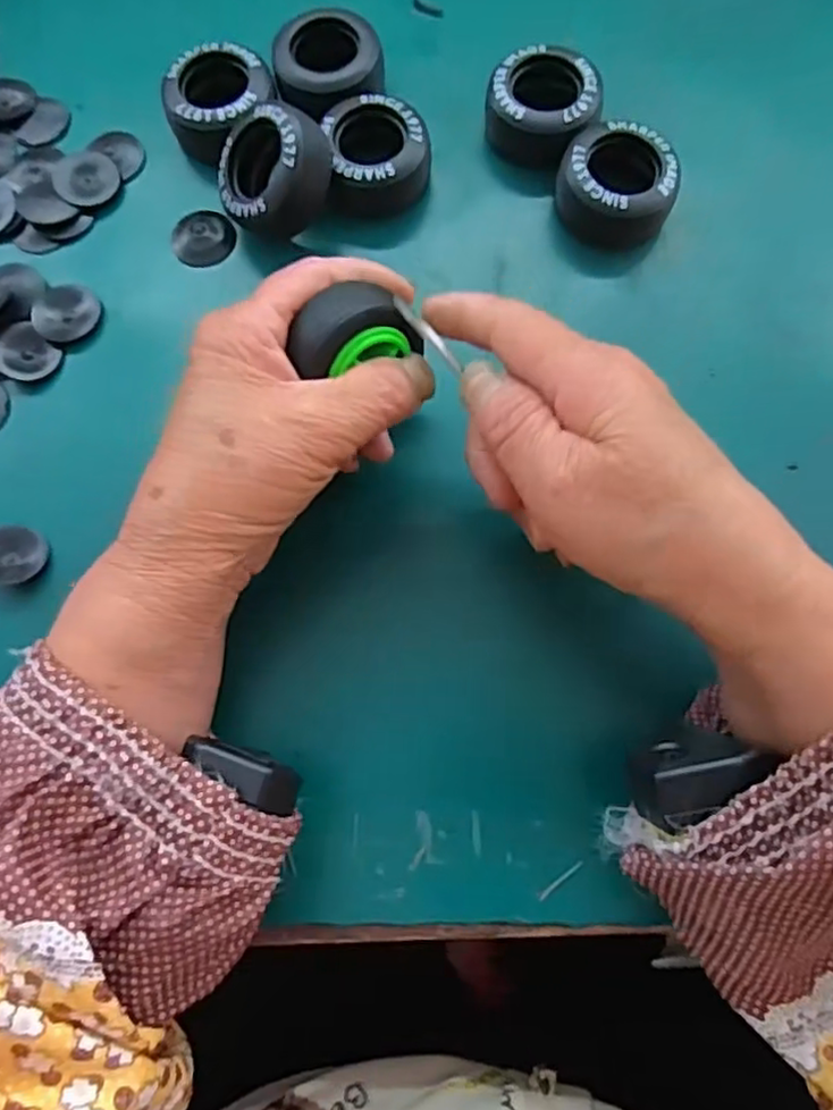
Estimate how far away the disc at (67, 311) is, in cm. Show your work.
Endpoints: (30, 315), (103, 315)
Actual size ≈ 3.2 cm
Size in the image = 103 - 30 = 73 px
Focal length ≈ 730 px
Depth = focal length * actual size / size in the image = 730 * 3.2 / 73 = 32.0 cm
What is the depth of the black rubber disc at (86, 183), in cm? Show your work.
Endpoints: (51, 179), (121, 179)
Actual size ≈ 3.2 cm
Size in the image = 121 - 51 = 70 px
Depth = focal length * actual size / size in the image = 730 * 3.2 / 70 = 33.4 cm
